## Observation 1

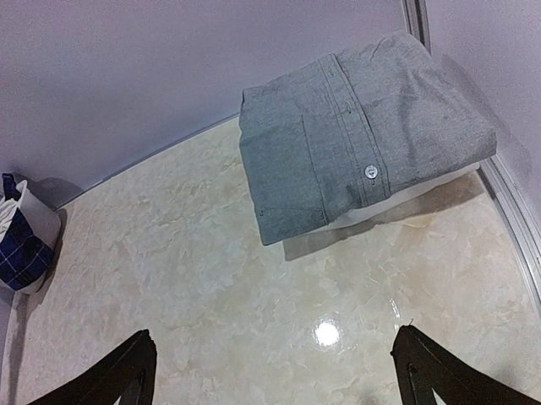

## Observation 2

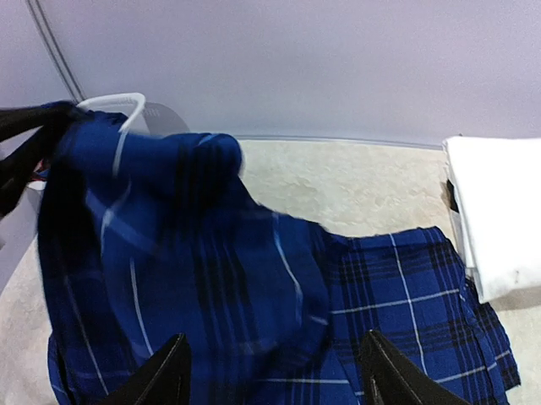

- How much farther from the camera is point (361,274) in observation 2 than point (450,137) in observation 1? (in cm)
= 11.9
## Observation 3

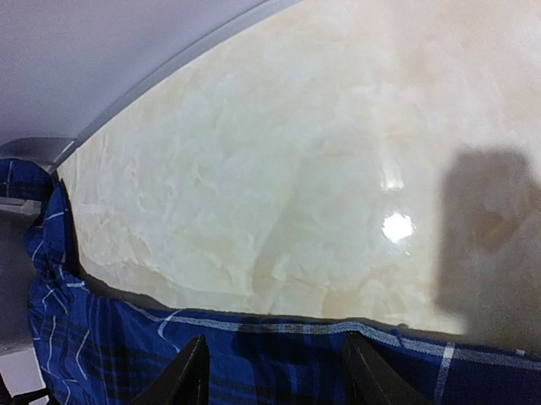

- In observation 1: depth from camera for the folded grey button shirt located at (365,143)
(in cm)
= 26.3
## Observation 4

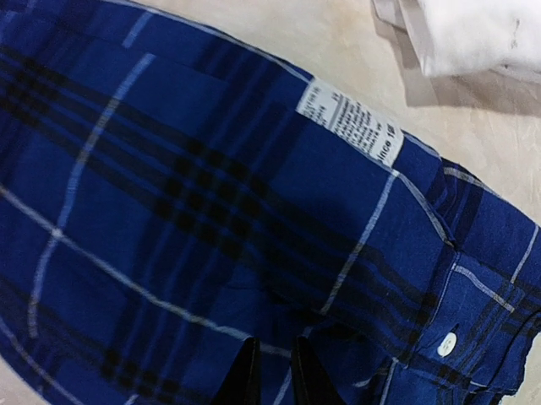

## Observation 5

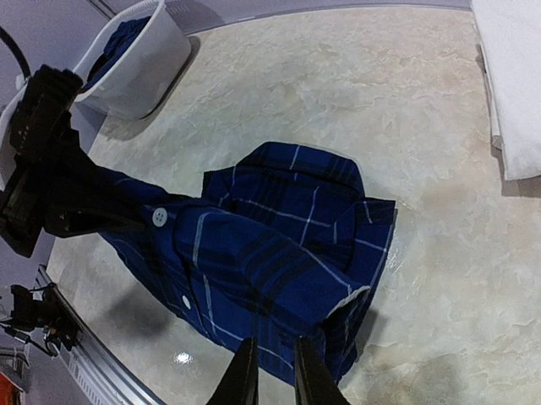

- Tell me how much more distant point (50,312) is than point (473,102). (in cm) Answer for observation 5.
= 18.1
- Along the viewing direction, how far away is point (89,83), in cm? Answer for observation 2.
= 60.8
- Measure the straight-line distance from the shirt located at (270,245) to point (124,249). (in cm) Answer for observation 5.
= 15.6
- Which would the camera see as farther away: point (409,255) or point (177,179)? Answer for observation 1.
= point (177,179)
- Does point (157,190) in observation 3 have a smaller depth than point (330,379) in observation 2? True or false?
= True
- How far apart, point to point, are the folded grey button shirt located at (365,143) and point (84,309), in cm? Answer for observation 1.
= 52.2
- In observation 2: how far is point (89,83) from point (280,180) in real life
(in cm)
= 57.6
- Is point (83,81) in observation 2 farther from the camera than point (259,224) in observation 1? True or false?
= True
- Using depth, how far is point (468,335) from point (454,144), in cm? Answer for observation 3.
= 6.5
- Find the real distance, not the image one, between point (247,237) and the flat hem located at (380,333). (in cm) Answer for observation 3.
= 6.8
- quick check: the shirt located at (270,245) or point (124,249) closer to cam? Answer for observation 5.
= shirt located at (270,245)
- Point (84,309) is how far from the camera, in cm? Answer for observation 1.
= 42.1
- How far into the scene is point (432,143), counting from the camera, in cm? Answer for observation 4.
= 14.5
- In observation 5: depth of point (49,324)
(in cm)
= 45.2
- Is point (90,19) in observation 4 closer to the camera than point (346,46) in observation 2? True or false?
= True
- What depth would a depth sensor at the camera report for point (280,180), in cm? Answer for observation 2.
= 49.5
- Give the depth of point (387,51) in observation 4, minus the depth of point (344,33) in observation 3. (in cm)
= 3.8
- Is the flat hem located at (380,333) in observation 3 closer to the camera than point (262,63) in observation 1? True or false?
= True
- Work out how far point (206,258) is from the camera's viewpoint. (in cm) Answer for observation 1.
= 37.0
